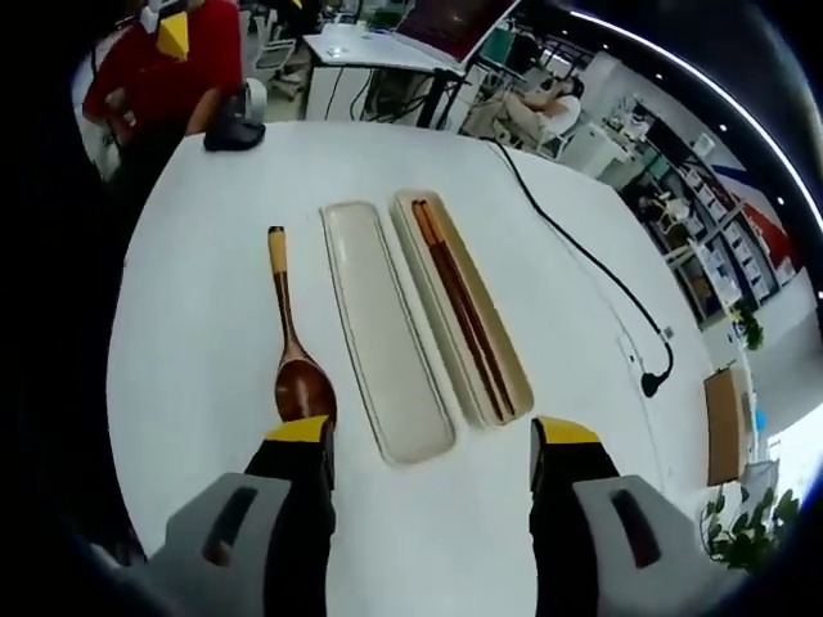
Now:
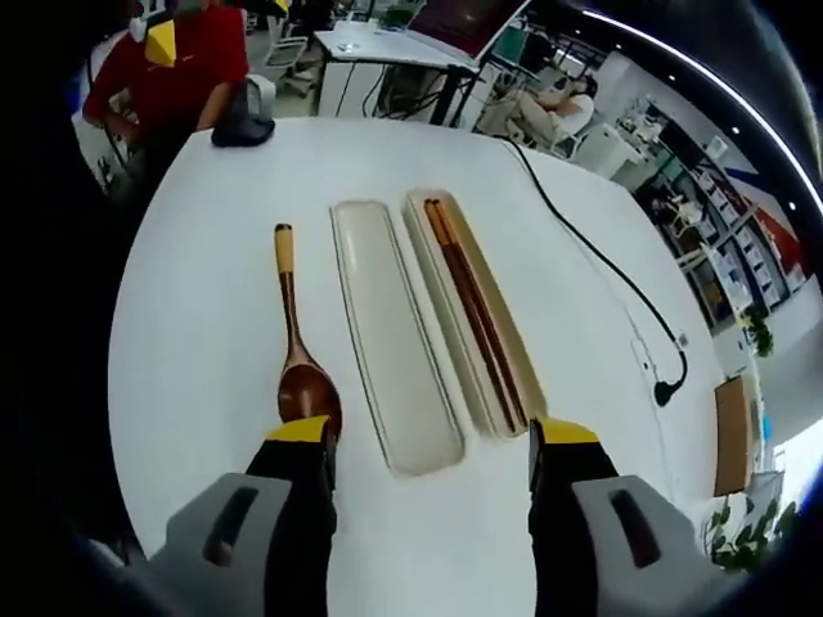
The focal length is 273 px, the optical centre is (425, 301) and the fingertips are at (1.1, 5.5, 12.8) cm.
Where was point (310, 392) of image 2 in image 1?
[306, 386]
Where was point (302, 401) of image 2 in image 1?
[299, 395]
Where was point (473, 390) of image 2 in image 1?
[462, 382]
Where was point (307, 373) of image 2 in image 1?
[303, 368]
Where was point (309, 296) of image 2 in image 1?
[302, 295]
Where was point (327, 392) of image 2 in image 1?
[322, 386]
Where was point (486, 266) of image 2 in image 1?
[473, 265]
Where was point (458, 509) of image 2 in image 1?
[451, 496]
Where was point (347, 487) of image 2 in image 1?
[344, 478]
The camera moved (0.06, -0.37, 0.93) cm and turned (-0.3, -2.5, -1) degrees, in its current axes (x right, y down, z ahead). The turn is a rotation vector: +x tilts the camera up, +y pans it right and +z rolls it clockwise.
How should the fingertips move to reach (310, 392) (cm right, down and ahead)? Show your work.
Same point in image 1: (306, 386)
Lens distortion: too large to triangulate
Depth by eye ~ 14.5 cm
Right of the camera ~ -6.8 cm
Down from the camera ~ 5.4 cm
From the fingertips = (right, down, depth) - fingertips = (-6.8, 5.4, 14.5) - (1.1, 5.5, 12.8) = (-7.9, -0.1, 1.7) cm
Would the fingertips close on that exact spot? no
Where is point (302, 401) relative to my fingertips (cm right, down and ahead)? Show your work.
Same point in image 1: (299, 395)
Lens distortion: too large to triangulate
Depth by eye ~ 14.0 cm
Right of the camera ~ -7.1 cm
Down from the camera ~ 5.8 cm
From the fingertips = (right, down, depth) - fingertips = (-7.1, 5.8, 14.0) - (1.1, 5.5, 12.8) = (-8.2, 0.3, 1.2) cm
Would the fingertips close on that exact spot? no
